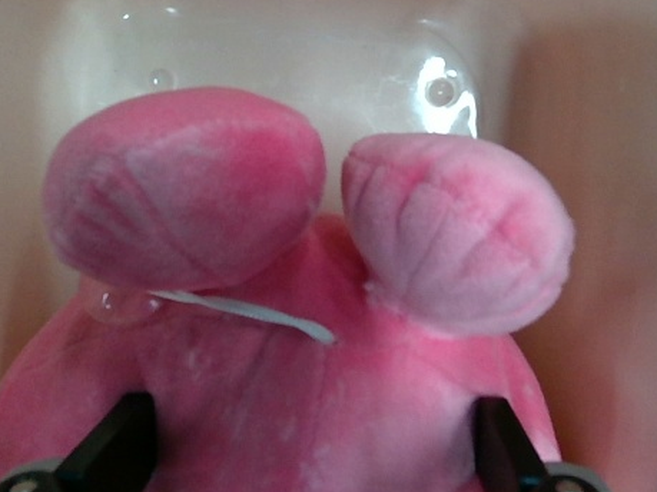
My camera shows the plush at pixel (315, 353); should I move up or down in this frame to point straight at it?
Up.
